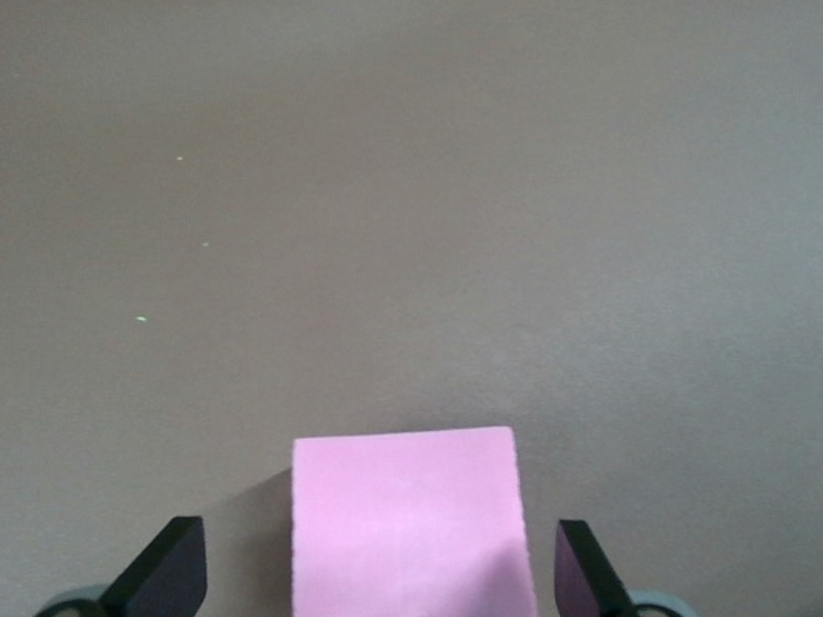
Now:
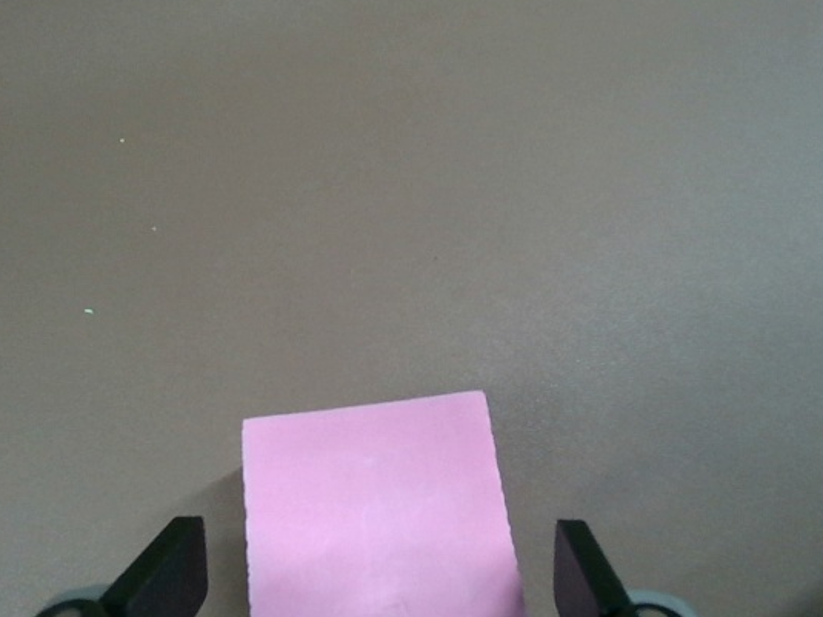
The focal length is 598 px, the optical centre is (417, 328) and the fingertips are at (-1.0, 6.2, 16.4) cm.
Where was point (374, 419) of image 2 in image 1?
[411, 446]
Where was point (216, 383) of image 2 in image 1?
[256, 395]
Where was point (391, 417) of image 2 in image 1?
[426, 446]
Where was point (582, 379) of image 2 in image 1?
[593, 414]
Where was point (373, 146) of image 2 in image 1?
[411, 179]
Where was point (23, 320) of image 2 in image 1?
[80, 323]
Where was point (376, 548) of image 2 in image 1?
[407, 564]
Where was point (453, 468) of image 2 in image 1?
[479, 496]
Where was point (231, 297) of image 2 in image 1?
[273, 314]
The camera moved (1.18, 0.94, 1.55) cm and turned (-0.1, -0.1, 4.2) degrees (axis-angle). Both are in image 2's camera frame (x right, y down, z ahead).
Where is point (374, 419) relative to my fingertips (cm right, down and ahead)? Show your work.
Same point in image 1: (411, 446)
Lens distortion: small
Corrected for the turn = (411, 446) rotated by (0.1, 0.1, -4.2) degrees = (421, 445)
Disparity in x = 421 - 374 = 47 px
Pixels from centre = 421 - 417 = 4 px
Depth = (focal length * move right - pixels from centre * move ahead) / disparity = (598 * 1.18 - 4 * 1.55) / 47 = (705.64 - 6.2) / 47 = 699.44 / 47 = 14.9 cm
Right of the camera = (x - centre x) * depth / focal length = (374 - 417) * 14.9 / 598 = -1.1 cm
Down from the camera = (y - centre y) * depth / focal length = (419 - 328) * 14.9 / 598 = 2.3 cm
Offset = (right, down, depth) - fingertips = (-1.1, 2.3, 14.9) - (-1.0, 6.2, 16.4) = (-0.1, -3.9, -1.5) cm
Between the fingers? no
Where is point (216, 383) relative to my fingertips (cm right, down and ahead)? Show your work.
Same point in image 1: (256, 395)
Lens distortion: small
Corrected for the turn = (256, 395) rotated by (0.1, 0.1, -4.2) degrees = (262, 405)
Disparity in x = 262 - 216 = 46 px
Pixels from centre = 262 - 417 = -155 px
Depth = (focal length * move right - pixels from centre * move ahead) / disparity = (598 * 1.18 - (-155) * 1.55) / 46 = (705.64 - (-240.25)) / 46 = 945.89 / 46 = 20.6 cm
Right of the camera = (x - centre x) * depth / focal length = (216 - 417) * 20.6 / 598 = -6.9 cm
Down from the camera = (y - centre y) * depth / focal length = (383 - 328) * 20.6 / 598 = 1.9 cm
Offset = (right, down, depth) - fingertips = (-6.9, 1.9, 20.6) - (-1.0, 6.2, 16.4) = (-5.9, -4.3, 4.2) cm
Between the fingers? no
